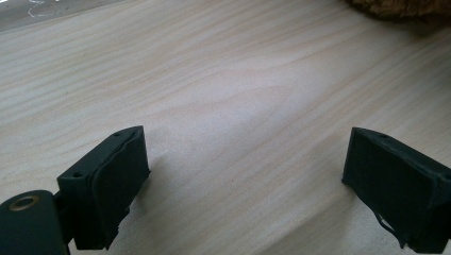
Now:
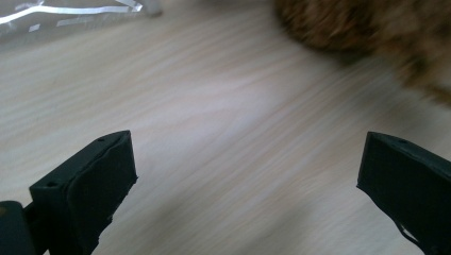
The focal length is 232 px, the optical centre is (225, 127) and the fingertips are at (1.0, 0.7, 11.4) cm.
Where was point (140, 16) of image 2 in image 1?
out of view
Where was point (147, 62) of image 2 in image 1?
[185, 33]
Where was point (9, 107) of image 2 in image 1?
[38, 80]
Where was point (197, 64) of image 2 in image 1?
[242, 35]
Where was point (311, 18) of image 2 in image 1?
out of view
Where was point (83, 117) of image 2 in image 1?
[115, 92]
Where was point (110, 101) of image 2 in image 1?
[144, 75]
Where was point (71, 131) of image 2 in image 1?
[103, 106]
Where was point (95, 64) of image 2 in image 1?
[128, 35]
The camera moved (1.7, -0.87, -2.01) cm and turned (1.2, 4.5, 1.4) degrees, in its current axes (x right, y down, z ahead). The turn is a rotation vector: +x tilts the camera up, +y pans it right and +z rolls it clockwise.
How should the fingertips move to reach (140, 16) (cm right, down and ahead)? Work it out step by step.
In image 1: out of view, so can't triangulate
Depth by eye ≈ 18.0 cm
Right of the camera = (x - centre x) · depth / focal length = (140 - 225) · 18.0 / 232 = -6.6 cm
Down from the camera = (y - centre y) · depth / focal length = (16 - 127) · 18.0 / 232 = -8.6 cm
Offset = (right, down, depth) - fingertips = (-6.6, -8.6, 18.0) - (1.0, 0.7, 11.4) = (-7.6, -9.3, 6.6) cm
Between the fingers? no
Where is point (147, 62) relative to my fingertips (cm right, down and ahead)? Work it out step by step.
In image 1: (185, 33)
Lens distortion: small
Corrected for the turn = (185, 33) rotated by (-1.2, -4.5, -1.4) degrees = (164, 38)
Shift in y = 38 - 62 = -24 px
Pixels from centre = 38 - 127 = -89 px
Depth = (focal length · move down - pixels from centre · move ahead) / shift = (232 · (-0.87) - (-89) · (-2.01)) / (-24) = (-201.84 - 178.89) / (-24) = -380.73 / (-24) = 15.9 cm
Right of the camera = (x - centre x) · depth / focal length = (147 - 225) · 15.9 / 232 = -5.3 cm
Down from the camera = (y - centre y) · depth / focal length = (62 - 127) · 15.9 / 232 = -4.5 cm
Offset = (right, down, depth) - fingertips = (-5.3, -4.5, 15.9) - (1.0, 0.7, 11.4) = (-6.3, -5.2, 4.5) cm
Between the fingers? no
